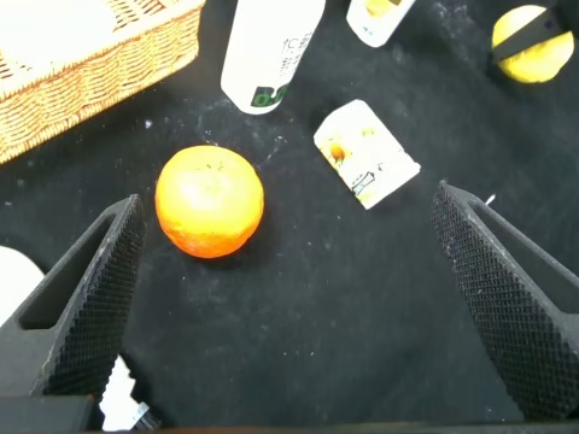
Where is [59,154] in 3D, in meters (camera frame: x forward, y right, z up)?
(0.276, -0.172, 0.046)

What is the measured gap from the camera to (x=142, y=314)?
0.257 metres

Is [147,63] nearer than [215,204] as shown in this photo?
No

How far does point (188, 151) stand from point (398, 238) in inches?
7.68

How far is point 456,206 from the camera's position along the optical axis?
0.112m

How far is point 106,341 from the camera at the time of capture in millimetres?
87

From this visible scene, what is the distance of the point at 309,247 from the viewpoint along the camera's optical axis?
0.313m

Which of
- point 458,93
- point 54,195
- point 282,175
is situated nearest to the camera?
point 54,195

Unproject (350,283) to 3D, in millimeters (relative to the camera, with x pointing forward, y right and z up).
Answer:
(313, 47, -53)

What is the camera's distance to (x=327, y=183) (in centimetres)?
34.1

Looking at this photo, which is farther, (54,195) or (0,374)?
(54,195)

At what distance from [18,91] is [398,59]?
35.8 centimetres

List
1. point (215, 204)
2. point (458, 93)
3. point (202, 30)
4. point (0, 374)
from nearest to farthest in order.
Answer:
point (0, 374)
point (215, 204)
point (202, 30)
point (458, 93)

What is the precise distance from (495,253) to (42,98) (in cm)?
27.3

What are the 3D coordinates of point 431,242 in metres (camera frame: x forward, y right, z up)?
(0.351, 0.123, -0.023)

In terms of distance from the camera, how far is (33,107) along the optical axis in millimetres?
244

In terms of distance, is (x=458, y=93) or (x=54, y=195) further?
(x=458, y=93)

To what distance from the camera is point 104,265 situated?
86 millimetres

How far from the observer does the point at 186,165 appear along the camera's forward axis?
0.233 m

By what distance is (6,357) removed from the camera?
0.064 metres

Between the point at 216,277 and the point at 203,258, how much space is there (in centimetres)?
1.7

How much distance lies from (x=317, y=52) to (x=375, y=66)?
64mm

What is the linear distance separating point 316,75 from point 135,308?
10.61 inches
